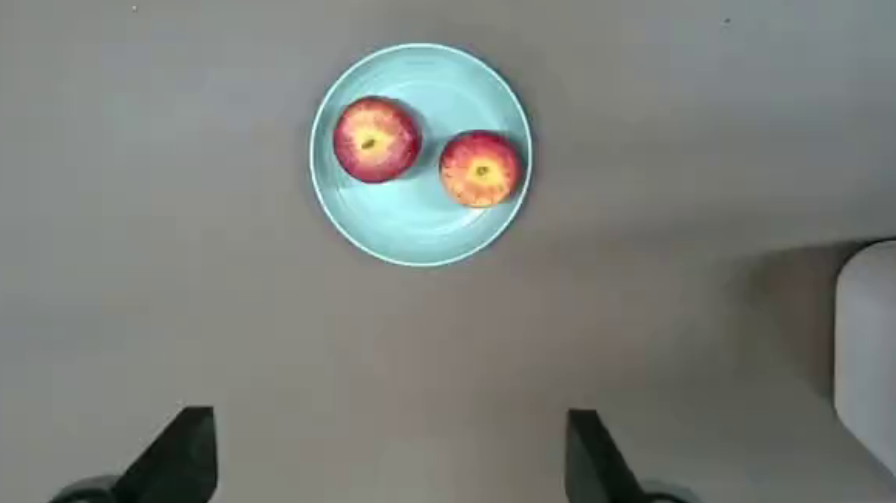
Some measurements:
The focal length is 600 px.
Query: Looking at the picture, what's the actual width of the green plate? Use cm. A rough figure will do. Reply in plain English.
Result: About 20 centimeters across.
Query: How wide is the red apple near (377,138) where the fingers would close on it? Use cm. A rough figure will do. Reply in plain English.
Result: Probably around 7 centimeters.
